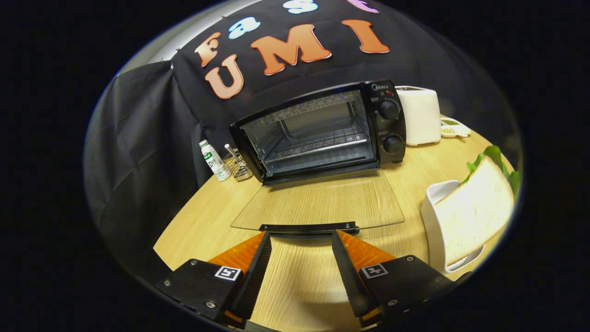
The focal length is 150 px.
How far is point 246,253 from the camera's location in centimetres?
9.8

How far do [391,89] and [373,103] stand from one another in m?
0.05

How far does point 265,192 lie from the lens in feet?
1.19

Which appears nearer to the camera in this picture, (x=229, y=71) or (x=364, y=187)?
(x=364, y=187)

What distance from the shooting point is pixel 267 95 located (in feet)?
2.17

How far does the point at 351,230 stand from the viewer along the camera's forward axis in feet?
0.55

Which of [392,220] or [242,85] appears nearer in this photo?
[392,220]

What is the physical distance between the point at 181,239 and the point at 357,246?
1.678 feet

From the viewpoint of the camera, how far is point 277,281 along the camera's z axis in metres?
0.17

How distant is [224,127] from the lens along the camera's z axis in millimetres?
860

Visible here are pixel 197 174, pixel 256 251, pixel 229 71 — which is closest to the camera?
pixel 256 251

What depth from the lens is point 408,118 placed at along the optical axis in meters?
0.25

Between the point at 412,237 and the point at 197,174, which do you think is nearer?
the point at 412,237

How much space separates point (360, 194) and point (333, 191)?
0.06 meters

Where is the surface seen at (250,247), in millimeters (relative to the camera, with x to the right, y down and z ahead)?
(-43, 74, 109)

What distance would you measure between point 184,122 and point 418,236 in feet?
4.17

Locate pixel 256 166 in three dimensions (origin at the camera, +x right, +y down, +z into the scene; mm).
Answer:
(-98, -15, 334)

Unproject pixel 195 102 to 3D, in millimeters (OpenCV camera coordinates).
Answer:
(-724, -551, 749)

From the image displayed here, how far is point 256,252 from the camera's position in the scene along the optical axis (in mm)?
102

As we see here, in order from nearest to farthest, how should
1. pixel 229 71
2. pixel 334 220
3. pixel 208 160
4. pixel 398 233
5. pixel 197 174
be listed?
pixel 398 233, pixel 334 220, pixel 208 160, pixel 229 71, pixel 197 174

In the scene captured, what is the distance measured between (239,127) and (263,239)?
24.5cm

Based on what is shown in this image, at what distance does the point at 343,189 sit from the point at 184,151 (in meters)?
1.05

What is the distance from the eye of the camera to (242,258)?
89mm
